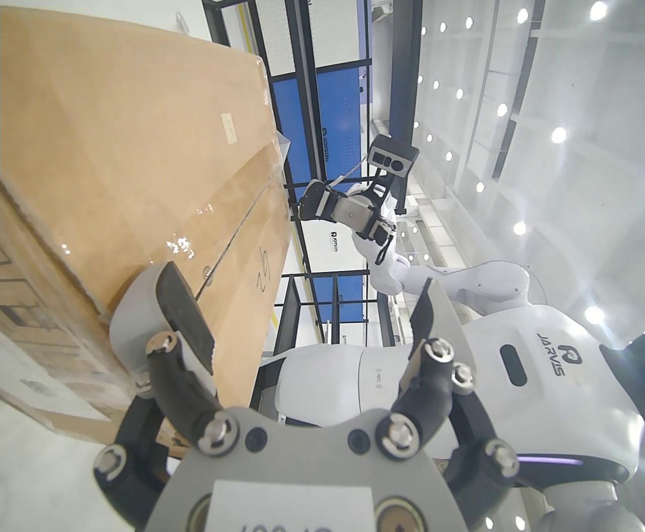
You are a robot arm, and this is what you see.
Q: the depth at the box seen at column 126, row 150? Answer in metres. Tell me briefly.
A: 0.09 m from the camera.
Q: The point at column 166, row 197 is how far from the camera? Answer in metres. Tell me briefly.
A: Roughly 0.11 m from the viewpoint.
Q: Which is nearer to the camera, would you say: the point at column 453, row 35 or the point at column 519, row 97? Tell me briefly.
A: The point at column 519, row 97.
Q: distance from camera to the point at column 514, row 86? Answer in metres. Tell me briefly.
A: Maybe 3.56 m.
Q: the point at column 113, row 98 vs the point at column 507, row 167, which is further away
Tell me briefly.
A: The point at column 507, row 167 is more distant.
